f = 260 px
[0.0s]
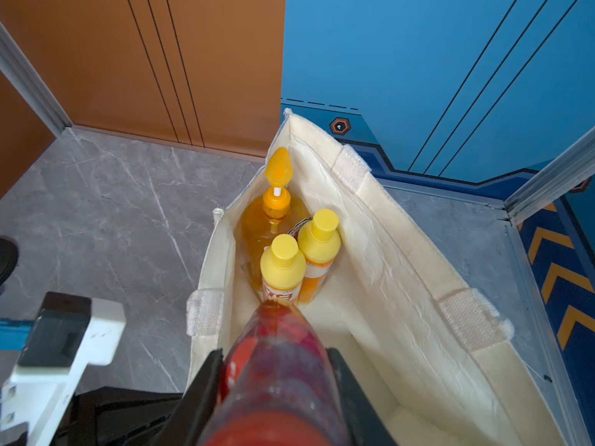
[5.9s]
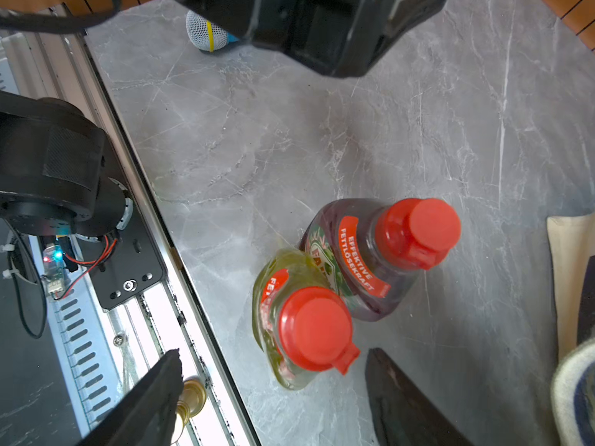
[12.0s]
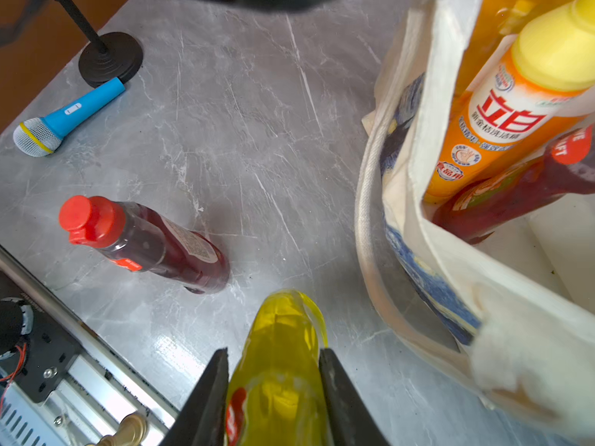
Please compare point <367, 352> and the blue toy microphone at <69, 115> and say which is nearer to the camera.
point <367, 352>
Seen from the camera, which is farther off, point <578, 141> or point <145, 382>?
point <145, 382>
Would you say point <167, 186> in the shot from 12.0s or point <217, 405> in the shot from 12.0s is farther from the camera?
point <167, 186> in the shot from 12.0s
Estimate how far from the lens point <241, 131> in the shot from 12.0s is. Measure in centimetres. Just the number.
39.9
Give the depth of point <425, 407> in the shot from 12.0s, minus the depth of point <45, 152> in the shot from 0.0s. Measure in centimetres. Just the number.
-30.1
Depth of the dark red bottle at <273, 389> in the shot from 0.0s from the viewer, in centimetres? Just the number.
6.6
